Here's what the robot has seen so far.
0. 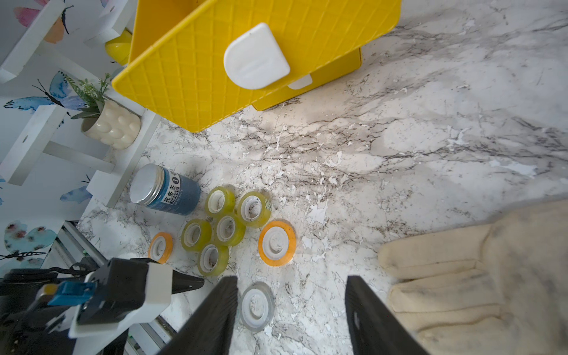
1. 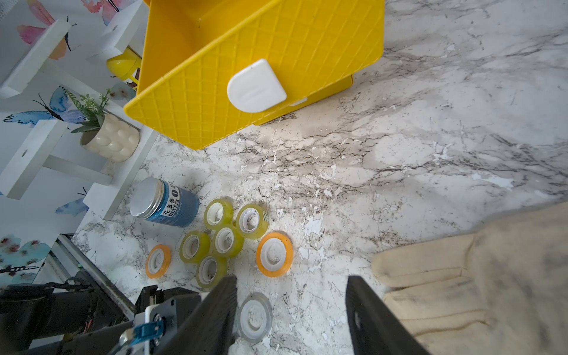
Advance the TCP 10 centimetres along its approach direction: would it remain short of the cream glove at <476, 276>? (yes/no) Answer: no
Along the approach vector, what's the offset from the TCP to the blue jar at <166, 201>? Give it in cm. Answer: 20.1 centimetres along the approach axis.
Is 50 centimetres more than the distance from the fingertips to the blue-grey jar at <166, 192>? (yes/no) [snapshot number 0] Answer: yes
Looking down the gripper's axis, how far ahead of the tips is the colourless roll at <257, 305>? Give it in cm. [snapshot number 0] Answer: It's 9.6 centimetres.
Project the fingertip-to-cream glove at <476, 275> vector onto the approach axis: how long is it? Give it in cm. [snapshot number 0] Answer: 5.8 centimetres from the fingertips.
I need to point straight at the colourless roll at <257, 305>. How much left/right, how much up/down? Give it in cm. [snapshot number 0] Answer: That's 3.8 centimetres left and 16.5 centimetres down.
